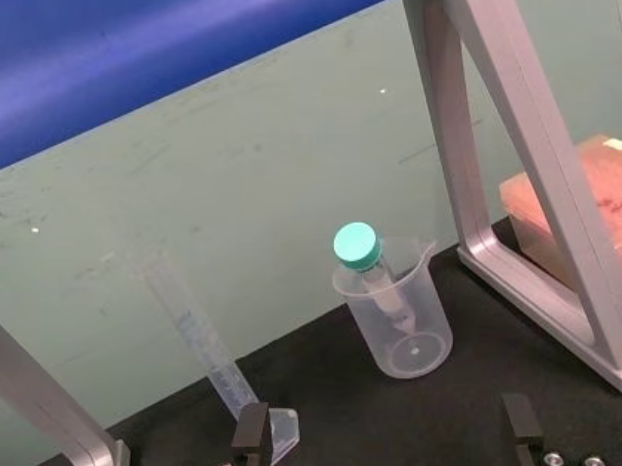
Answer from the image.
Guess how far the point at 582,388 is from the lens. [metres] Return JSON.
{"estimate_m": 0.288}
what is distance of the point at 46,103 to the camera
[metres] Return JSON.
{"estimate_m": 0.233}
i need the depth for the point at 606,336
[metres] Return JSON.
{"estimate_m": 0.261}
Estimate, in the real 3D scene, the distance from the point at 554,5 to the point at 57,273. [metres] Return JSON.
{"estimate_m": 0.667}
